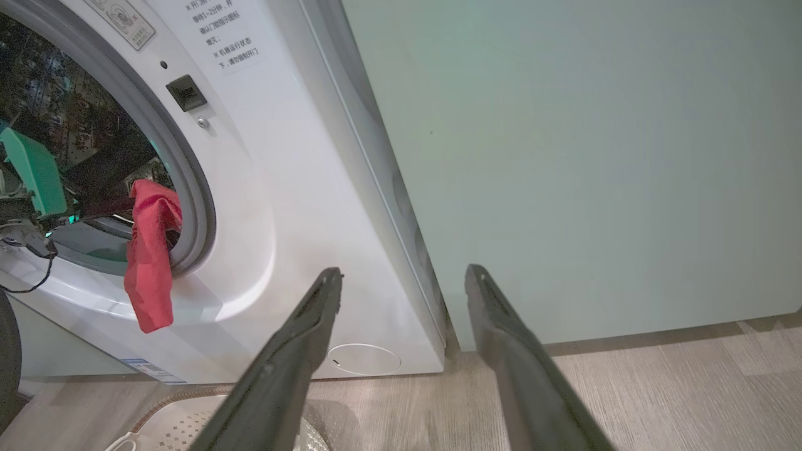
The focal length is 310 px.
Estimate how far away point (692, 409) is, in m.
0.369
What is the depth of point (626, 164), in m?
0.226
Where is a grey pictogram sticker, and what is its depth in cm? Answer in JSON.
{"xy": [123, 19], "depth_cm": 19.4}
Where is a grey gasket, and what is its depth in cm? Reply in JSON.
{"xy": [200, 188], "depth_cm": 28.8}
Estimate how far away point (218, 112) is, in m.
0.233
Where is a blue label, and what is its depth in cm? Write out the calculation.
Pixel: (151, 369)
Edges: (126, 358), (179, 384)
Size in pixels = sqrt((179 - 126)^2 + (384 - 358)^2) = 59 px
Real size: about 11.2 cm
Depth = focal length * real size / size in pixels = 310 * 11.2 / 59 = 58.8 cm
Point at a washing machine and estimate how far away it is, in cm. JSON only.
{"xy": [269, 250], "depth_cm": 32.6}
